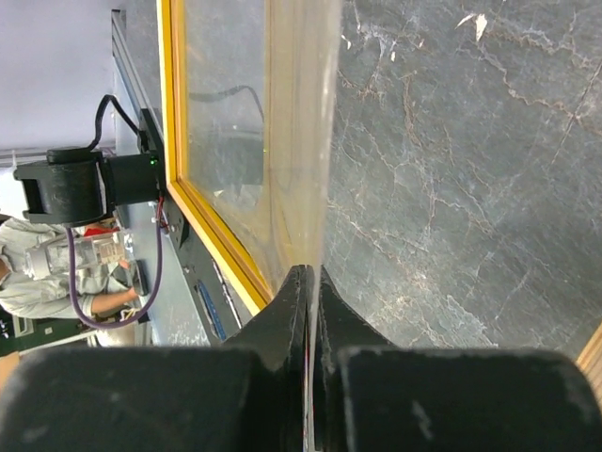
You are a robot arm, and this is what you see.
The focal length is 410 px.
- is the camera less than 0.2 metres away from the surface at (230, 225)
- no
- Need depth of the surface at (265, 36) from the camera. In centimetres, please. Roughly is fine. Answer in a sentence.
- The distance from the camera to the surface at (265, 36) is 26 centimetres.
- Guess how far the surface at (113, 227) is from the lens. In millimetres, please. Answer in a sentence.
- The surface at (113, 227) sits 957 millimetres from the camera.
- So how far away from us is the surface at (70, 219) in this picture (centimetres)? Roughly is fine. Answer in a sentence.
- The distance from the camera to the surface at (70, 219) is 46 centimetres.
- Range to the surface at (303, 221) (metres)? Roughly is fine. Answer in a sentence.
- From where the picture was taken, the surface at (303, 221) is about 0.26 metres away.
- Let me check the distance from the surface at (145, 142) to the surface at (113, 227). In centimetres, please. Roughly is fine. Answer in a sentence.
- The surface at (113, 227) lies at a distance from the surface at (145, 142) of about 47 centimetres.
